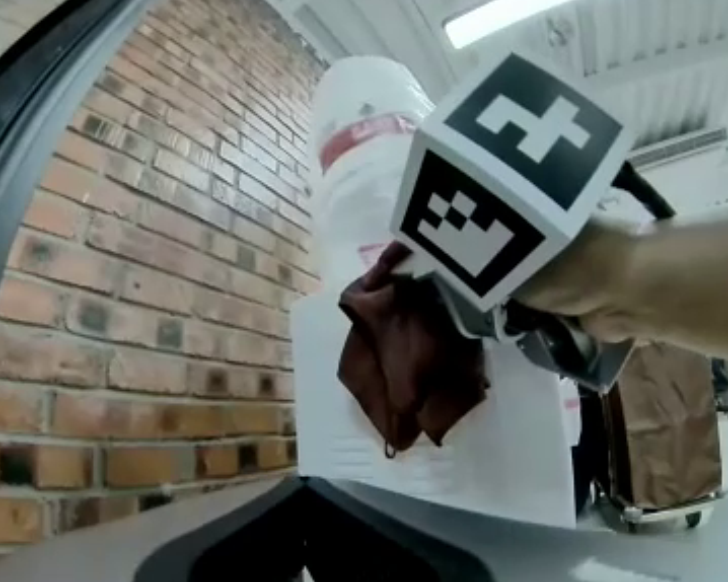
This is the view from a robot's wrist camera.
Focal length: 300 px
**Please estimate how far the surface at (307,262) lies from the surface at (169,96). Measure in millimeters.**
474

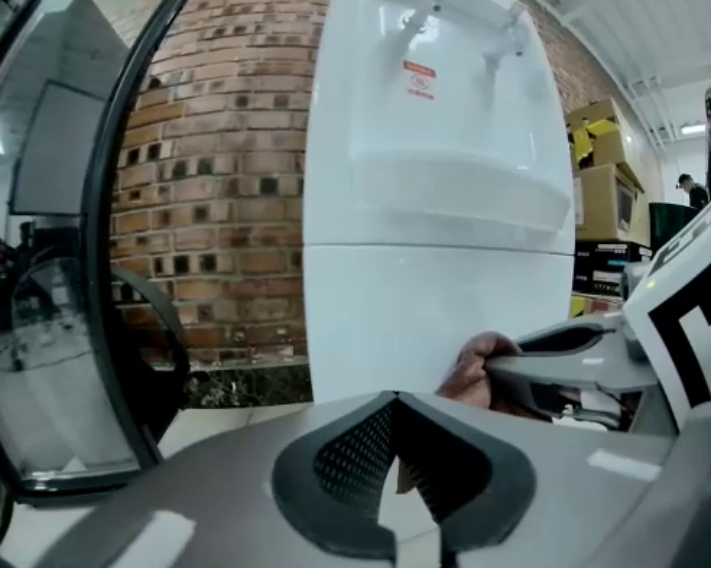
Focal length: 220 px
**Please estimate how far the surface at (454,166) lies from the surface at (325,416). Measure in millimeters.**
172

